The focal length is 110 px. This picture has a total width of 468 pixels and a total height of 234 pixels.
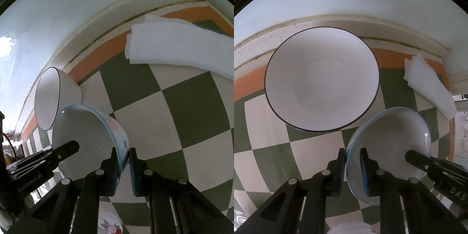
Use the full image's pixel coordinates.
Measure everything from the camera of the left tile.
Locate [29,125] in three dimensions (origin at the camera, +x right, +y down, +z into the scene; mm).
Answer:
(-371, 28, 360)

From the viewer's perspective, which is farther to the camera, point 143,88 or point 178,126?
point 143,88

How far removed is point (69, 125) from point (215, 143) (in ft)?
0.659

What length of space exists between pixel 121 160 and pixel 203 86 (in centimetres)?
12.9

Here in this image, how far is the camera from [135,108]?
0.148m

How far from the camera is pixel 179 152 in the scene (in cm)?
12.1

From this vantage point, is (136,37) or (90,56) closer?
(136,37)

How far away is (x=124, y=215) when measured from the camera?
0.162m

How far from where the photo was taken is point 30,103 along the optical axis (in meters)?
0.293

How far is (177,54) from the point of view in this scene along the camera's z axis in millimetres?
109

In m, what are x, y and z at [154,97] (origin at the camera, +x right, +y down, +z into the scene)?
(0.048, -0.025, 0.135)

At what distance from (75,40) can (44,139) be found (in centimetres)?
28.0

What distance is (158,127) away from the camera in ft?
0.439

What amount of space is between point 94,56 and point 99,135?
142 millimetres

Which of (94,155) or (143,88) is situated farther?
(94,155)

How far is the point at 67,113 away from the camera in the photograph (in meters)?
0.140

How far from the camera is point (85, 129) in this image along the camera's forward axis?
159 millimetres

